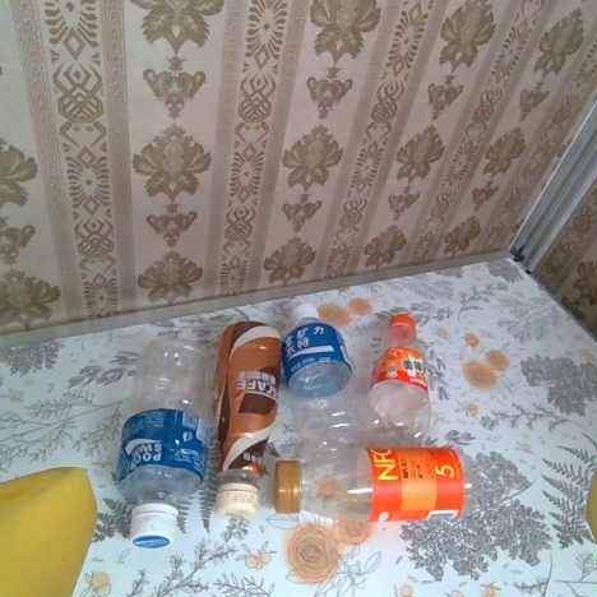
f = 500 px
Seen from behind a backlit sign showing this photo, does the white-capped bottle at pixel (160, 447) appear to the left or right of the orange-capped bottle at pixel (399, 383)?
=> right
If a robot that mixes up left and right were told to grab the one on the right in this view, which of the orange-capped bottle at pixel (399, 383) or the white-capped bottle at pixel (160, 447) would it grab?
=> the white-capped bottle
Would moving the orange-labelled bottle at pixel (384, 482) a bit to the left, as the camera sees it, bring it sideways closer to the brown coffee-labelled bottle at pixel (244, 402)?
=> yes
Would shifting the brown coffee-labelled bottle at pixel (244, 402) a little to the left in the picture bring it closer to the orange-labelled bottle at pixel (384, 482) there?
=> no
